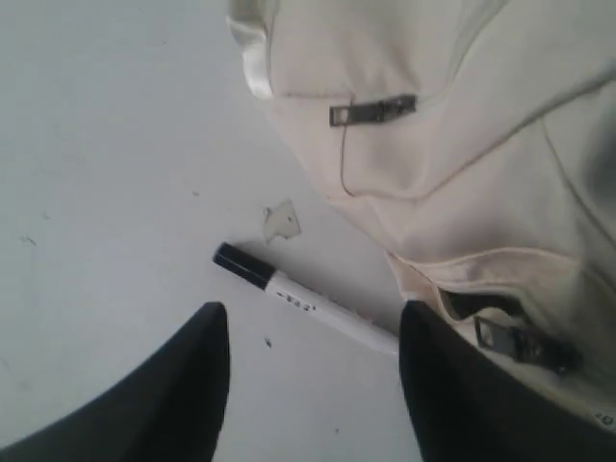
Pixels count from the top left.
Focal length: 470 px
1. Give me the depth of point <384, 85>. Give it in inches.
Approximately 8.5 inches.
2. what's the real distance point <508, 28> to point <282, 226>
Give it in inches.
Approximately 6.5 inches.
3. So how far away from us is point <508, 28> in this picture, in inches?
Approximately 5.1 inches.
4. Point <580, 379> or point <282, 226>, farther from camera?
Point <282, 226>.
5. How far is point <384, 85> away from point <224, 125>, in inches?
Approximately 4.2 inches.
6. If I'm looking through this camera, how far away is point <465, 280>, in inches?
Approximately 6.2 inches.
